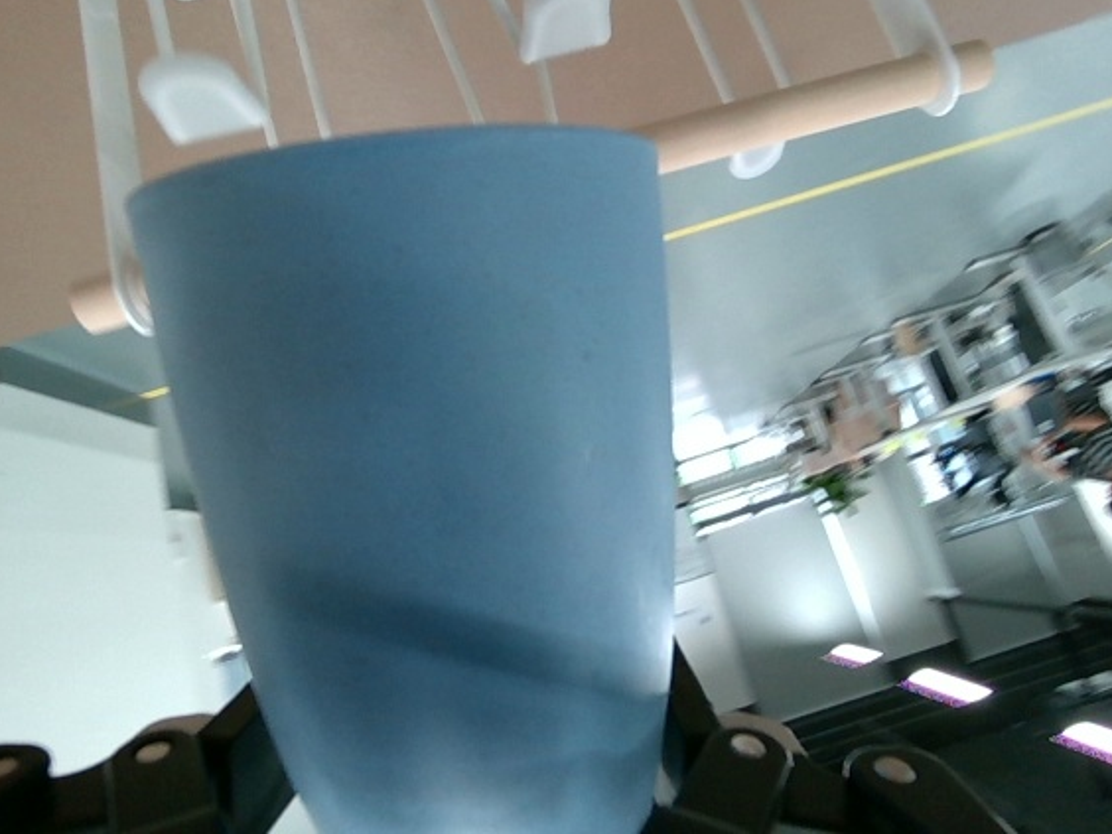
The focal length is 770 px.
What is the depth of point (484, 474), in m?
0.09
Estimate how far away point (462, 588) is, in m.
0.09
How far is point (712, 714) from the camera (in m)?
0.12
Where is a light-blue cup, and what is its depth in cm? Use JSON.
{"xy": [413, 326], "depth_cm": 8.1}
